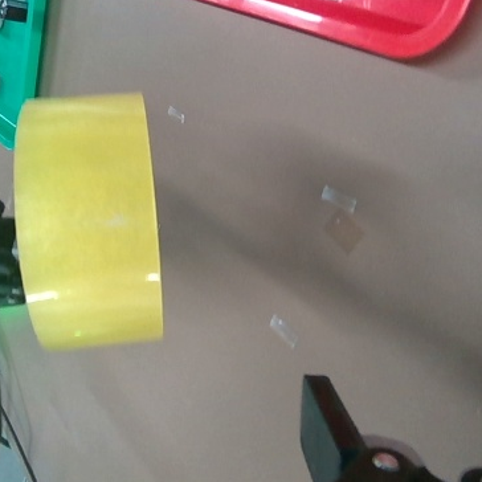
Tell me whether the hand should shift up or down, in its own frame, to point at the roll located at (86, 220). Up
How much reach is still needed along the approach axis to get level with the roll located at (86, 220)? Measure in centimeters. 6.1 centimeters
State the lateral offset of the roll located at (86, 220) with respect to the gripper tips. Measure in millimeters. Left 33 millimeters
